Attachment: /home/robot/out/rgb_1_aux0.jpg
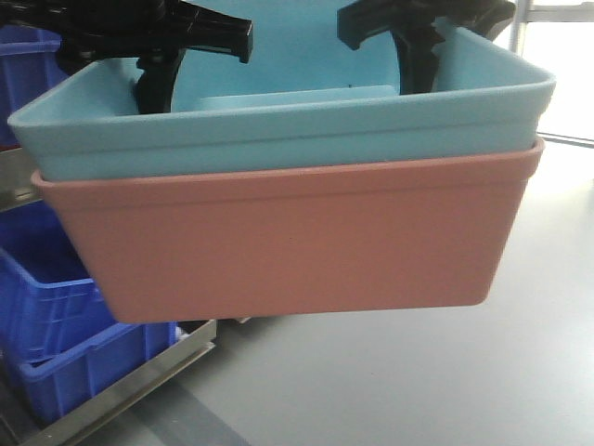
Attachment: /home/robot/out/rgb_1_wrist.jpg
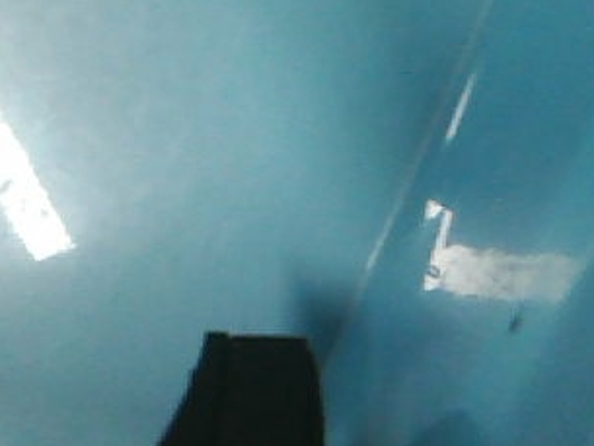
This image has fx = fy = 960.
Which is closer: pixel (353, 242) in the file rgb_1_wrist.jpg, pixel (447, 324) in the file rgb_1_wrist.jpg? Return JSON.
{"value": "pixel (447, 324) in the file rgb_1_wrist.jpg"}
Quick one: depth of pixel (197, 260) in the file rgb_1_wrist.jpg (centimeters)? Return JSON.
{"value_cm": 12.5}
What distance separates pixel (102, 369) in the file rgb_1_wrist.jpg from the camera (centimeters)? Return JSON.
{"value_cm": 13.1}
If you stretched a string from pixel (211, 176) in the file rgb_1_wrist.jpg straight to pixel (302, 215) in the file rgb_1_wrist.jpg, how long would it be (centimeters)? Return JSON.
{"value_cm": 1.2}
